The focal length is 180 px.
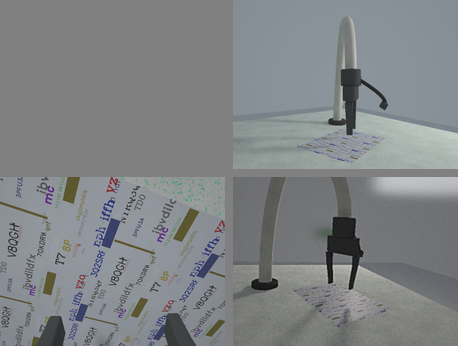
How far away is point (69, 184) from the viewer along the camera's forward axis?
0.12 meters

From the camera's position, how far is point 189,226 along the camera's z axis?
0.14 metres

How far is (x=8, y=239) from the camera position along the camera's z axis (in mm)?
142

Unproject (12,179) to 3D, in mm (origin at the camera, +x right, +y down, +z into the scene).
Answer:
(-67, -55, 121)

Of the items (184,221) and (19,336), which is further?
(19,336)

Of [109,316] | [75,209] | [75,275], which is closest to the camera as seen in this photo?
[75,209]

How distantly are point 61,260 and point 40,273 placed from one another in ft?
0.08

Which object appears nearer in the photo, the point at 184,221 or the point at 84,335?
the point at 184,221

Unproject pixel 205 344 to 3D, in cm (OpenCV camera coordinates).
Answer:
(10.6, 9.4, 20.5)

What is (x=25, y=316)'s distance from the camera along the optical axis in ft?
0.60

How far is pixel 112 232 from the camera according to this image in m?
0.14

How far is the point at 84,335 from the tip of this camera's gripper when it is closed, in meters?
0.08

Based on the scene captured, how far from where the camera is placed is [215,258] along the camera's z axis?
0.15m

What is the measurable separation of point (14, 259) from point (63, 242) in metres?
0.04

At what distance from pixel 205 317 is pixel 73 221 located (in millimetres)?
159

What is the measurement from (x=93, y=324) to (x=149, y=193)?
0.14 meters

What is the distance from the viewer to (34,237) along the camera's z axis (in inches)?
5.56

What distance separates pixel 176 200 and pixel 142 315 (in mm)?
112

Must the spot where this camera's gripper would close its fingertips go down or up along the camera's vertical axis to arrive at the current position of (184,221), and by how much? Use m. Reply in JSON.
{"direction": "up", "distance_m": 0.076}

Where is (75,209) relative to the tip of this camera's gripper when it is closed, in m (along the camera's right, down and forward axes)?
(-0.028, -0.084, -0.002)

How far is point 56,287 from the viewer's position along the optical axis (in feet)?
0.54

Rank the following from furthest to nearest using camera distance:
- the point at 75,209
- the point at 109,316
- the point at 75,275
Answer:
the point at 109,316
the point at 75,275
the point at 75,209

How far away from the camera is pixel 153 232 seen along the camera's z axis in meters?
0.14

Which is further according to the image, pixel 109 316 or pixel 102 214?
pixel 109 316

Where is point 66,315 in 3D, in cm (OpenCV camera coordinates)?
(-4.6, 5.4, 18.2)

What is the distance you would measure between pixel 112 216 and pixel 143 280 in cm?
6.4
